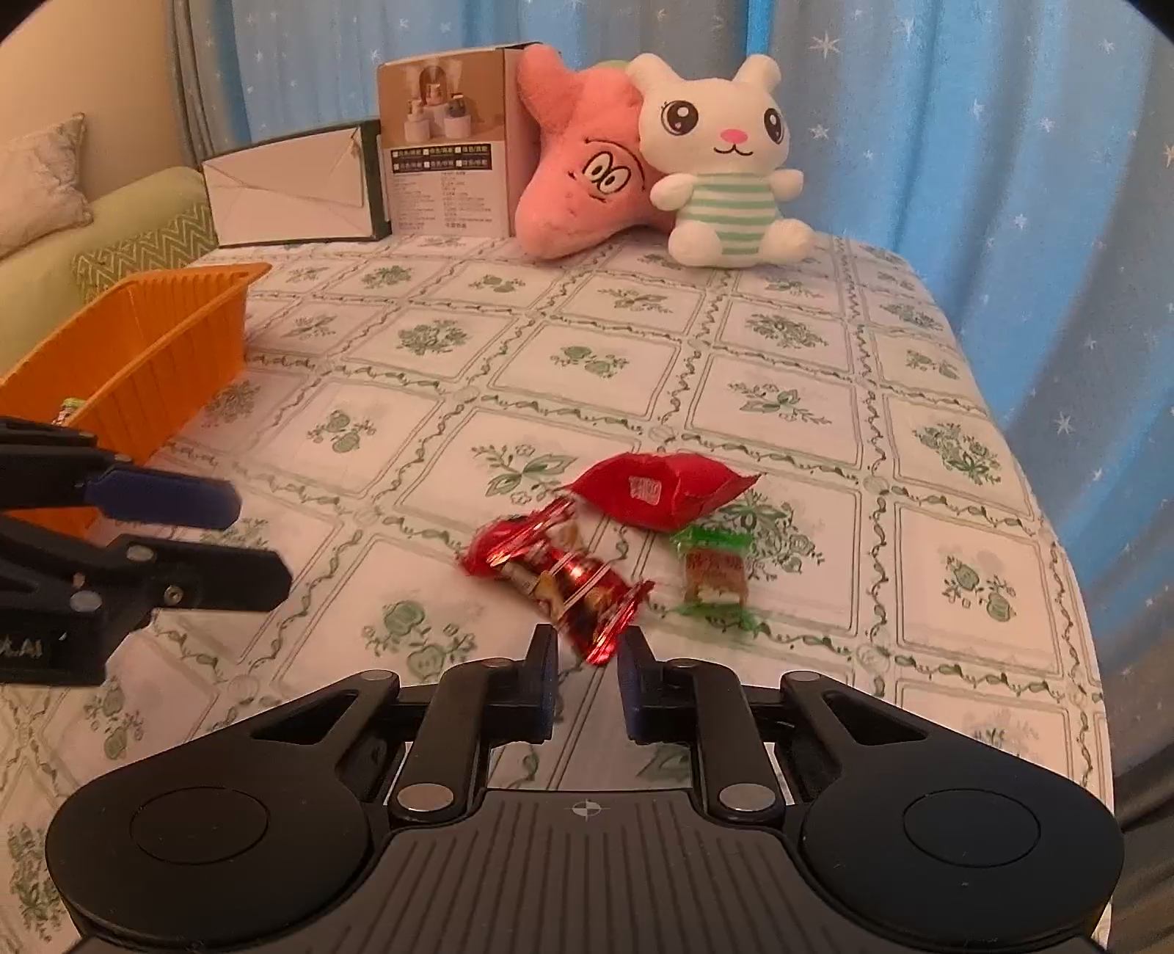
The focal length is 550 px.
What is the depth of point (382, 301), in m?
0.36
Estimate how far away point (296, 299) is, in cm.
37.4
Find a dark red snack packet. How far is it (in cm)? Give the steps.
Location: (654, 492)
Edges: (575, 493), (744, 491)
Span in the image = sqrt((744 - 575)^2 + (493 - 491)^2) = 169 px
Physical span: about 6.3 cm
Depth = focal length * physical span / span in the image = 550 * 6.3 / 169 = 20.5 cm
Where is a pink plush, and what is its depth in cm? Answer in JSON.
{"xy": [588, 190], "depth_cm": 38.1}
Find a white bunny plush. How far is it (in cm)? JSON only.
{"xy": [719, 140], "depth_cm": 32.0}
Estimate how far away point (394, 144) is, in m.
0.41
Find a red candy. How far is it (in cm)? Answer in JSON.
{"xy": [585, 597], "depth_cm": 15.9}
